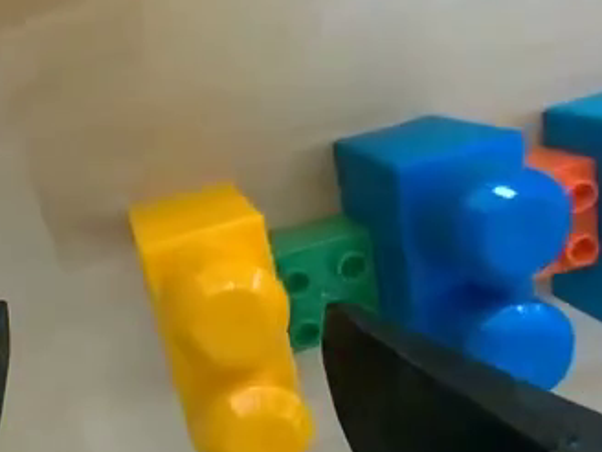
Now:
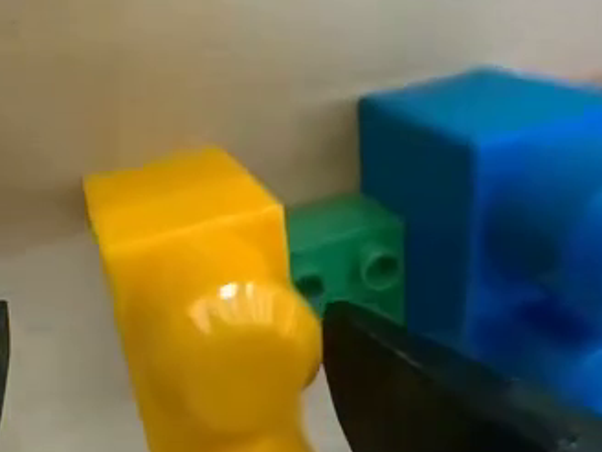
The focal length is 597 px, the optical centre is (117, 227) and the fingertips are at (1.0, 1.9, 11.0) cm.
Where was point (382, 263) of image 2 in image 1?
[353, 262]
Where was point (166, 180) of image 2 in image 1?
[189, 205]
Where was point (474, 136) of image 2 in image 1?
[399, 161]
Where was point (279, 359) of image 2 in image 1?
[264, 310]
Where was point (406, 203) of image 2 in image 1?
[369, 217]
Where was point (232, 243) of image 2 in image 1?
[229, 238]
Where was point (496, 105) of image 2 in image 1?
[423, 141]
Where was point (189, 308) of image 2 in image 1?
[199, 276]
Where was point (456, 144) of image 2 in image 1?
[386, 170]
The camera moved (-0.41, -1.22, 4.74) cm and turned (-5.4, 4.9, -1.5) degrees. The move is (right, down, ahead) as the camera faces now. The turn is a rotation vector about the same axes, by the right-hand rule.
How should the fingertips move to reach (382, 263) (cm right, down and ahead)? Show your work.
Same point in image 1: (353, 262)
Lens distortion: small
Without the rotation = (353, 262) rotated by (5.4, -4.9, 1.5) degrees = (295, 211)
Parallax in x = 295 - 382 = -87 px
Pixels from centre = 295 - 117 = 178 px
Depth = (focal length * move right - pixels from centre * move ahead) / parallax = (597 * (-0.41) - 178 * 4.74) / (-87) = (-244.77 - 843.72) / (-87) = -1088.49 / (-87) = 12.5 cm
Right of the camera = (x - centre x) * depth / focal length = (382 - 117) * 12.5 / 597 = 5.5 cm
Down from the camera = (y - centre y) * depth / focal length = (263 - 227) * 12.5 / 597 = 0.8 cm
From the fingertips = (right, down, depth) - fingertips = (5.5, 0.8, 12.5) - (1.0, 1.9, 11.0) = (4.5, -1.1, 1.5) cm
Is that point where the fingertips would close? no
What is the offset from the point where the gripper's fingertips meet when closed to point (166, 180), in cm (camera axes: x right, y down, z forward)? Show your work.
Same point in image 1: (189, 205)
Lens distortion: small
Without the rotation = (189, 205) rotated by (5.4, -4.9, 1.5) degrees = (139, 150)
Parallax in y = 150 - 180 = -30 px
Pixels from centre = 150 - 227 = -77 px
Depth = (focal length * move down - pixels from centre * move ahead) / parallax = (597 * (-1.22) - (-77) * 4.74) / (-30) = (-728.34 - (-364.98)) / (-30) = -363.36 / (-30) = 12.1 cm
Right of the camera = (x - centre x) * depth / focal length = (166 - 117) * 12.1 / 597 = 1.0 cm
Down from the camera = (y - centre y) * depth / focal length = (180 - 227) * 12.1 / 597 = -1.0 cm
From the fingertips = (right, down, depth) - fingertips = (1.0, -1.0, 12.1) - (1.0, 1.9, 11.0) = (0.0, -2.9, 1.1) cm
Is that point where the fingertips would close? no
